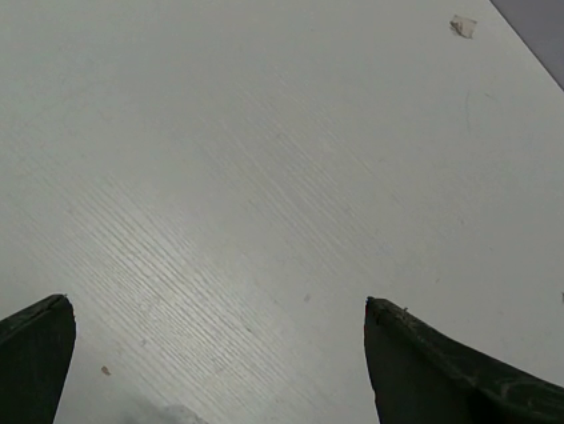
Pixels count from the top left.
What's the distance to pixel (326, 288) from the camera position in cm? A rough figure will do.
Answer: 40cm
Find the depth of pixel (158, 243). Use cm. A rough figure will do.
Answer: 35cm
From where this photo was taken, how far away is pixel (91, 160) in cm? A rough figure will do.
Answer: 35cm
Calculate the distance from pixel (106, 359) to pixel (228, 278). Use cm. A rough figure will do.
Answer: 10cm
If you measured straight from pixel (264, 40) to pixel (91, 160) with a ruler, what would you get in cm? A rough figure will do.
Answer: 17cm
